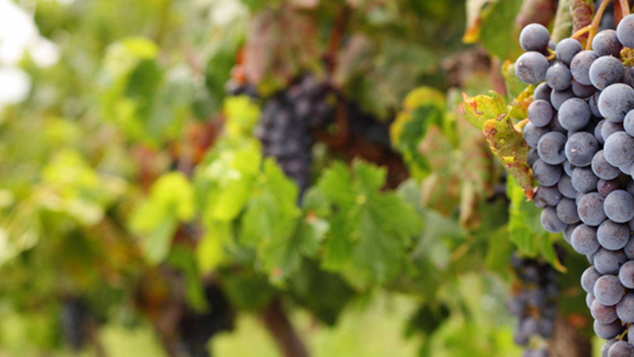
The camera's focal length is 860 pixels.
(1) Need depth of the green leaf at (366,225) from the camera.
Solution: Roughly 938 millimetres from the viewpoint.
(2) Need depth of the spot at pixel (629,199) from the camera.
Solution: Roughly 526 millimetres from the viewpoint.
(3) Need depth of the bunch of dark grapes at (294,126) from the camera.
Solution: Roughly 1149 millimetres from the viewpoint.
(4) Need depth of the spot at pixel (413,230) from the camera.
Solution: Roughly 931 millimetres from the viewpoint.
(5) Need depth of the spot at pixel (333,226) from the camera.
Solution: Roughly 944 millimetres from the viewpoint.
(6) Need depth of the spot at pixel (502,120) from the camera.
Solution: Roughly 579 millimetres from the viewpoint.
